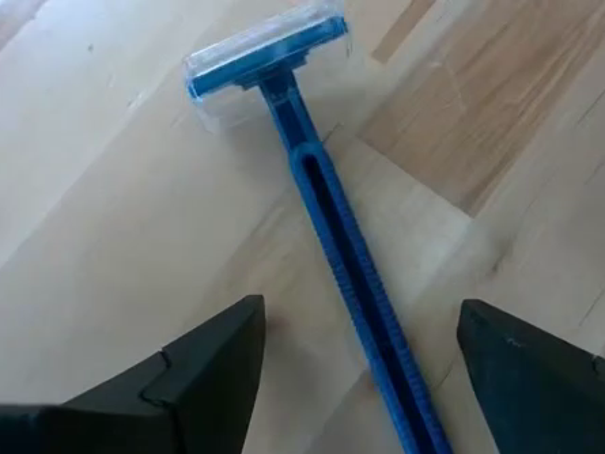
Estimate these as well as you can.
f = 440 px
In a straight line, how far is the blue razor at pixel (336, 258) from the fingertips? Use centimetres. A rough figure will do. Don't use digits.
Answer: Two centimetres
